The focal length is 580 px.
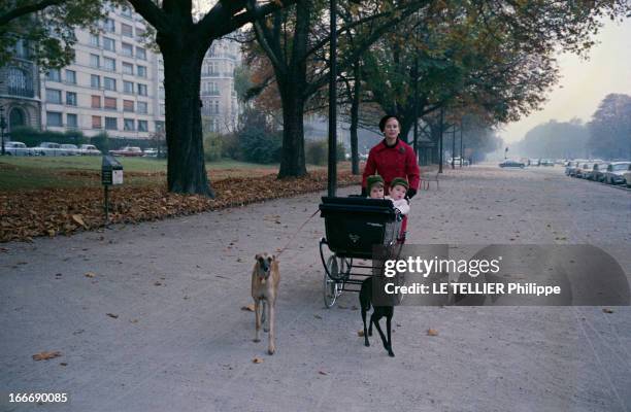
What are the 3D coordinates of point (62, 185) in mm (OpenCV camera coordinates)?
(-8175, -649, 18641)

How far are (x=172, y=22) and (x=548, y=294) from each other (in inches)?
454

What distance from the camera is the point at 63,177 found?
2194cm

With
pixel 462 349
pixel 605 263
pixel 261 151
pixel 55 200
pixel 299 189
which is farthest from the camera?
pixel 261 151

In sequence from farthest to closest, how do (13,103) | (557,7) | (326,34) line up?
(13,103) > (326,34) > (557,7)

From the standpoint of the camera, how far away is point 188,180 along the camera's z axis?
1489 cm

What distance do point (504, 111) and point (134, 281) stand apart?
35.8 m

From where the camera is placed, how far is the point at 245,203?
1559 cm

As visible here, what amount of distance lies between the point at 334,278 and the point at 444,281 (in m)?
1.93

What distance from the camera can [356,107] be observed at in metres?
34.0

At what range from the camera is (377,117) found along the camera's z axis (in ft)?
193

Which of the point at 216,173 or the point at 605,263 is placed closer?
the point at 605,263

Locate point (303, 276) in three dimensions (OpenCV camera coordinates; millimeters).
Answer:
(-148, 881, 7199)

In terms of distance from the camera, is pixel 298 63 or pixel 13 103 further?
pixel 13 103

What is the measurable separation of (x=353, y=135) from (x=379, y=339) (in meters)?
31.1

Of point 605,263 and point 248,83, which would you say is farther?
point 248,83

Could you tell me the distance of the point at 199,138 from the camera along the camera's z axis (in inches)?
597

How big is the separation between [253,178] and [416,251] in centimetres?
1597

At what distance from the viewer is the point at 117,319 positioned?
17.2ft

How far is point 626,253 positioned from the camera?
888 cm

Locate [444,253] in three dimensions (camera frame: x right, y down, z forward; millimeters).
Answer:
(1837, 681, 8195)

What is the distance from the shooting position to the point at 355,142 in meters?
35.9

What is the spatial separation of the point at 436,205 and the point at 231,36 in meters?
16.8
